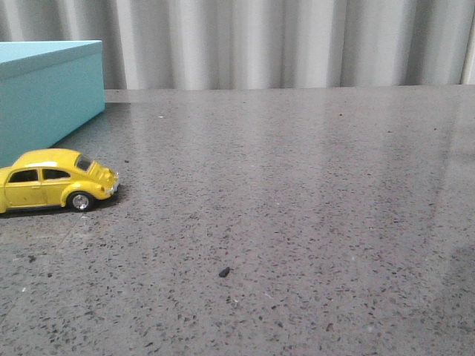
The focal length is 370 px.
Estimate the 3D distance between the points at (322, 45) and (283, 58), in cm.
11.3
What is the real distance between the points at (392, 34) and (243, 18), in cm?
28.4
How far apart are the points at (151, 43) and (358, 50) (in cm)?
42.0
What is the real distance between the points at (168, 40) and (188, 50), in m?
0.102
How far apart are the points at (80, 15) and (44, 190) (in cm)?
54.2
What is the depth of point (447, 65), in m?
0.701
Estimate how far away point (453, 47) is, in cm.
68.9
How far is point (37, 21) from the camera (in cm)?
70.9
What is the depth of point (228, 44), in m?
0.763
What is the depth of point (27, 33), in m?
0.694
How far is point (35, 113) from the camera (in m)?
0.378
